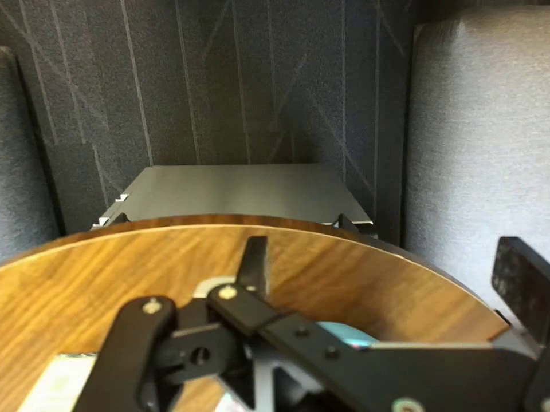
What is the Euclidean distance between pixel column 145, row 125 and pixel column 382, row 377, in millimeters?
Roughly 1315 mm in a straight line.

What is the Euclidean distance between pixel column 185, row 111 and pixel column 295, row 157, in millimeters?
Roughly 365 mm in a straight line.

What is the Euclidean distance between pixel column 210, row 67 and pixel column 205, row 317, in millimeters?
Roughly 1221 mm in a straight line.

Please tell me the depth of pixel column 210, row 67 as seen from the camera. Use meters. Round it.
Roughly 1.24 m from the viewpoint.

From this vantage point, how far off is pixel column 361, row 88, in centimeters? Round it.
It's about 128 cm away.

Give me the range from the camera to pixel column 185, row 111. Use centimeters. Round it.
It's roughly 129 cm from the lens.

